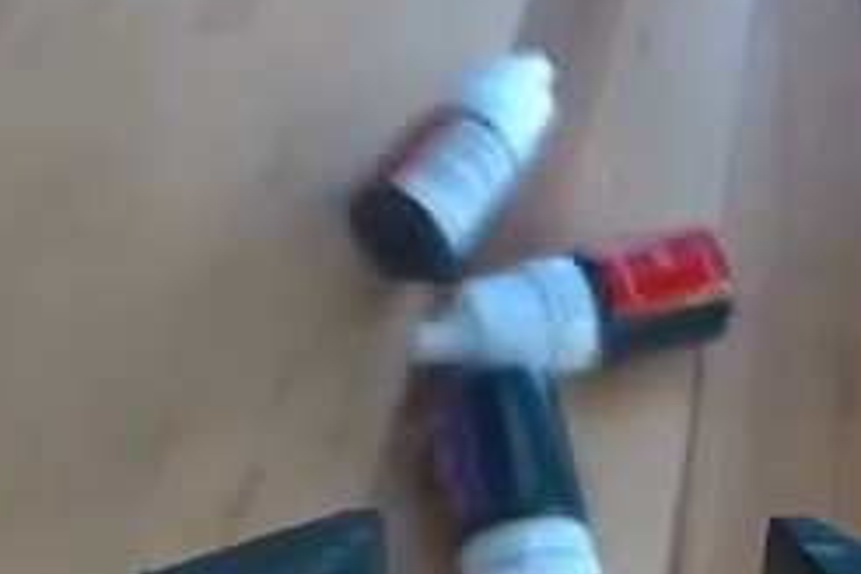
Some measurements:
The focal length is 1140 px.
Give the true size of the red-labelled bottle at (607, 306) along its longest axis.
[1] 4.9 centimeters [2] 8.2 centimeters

1

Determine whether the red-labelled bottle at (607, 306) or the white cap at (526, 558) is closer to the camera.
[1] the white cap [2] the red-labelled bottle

1

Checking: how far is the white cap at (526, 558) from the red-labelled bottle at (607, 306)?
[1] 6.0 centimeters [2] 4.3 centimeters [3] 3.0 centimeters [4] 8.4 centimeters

2

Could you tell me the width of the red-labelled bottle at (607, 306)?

1.7 centimeters.

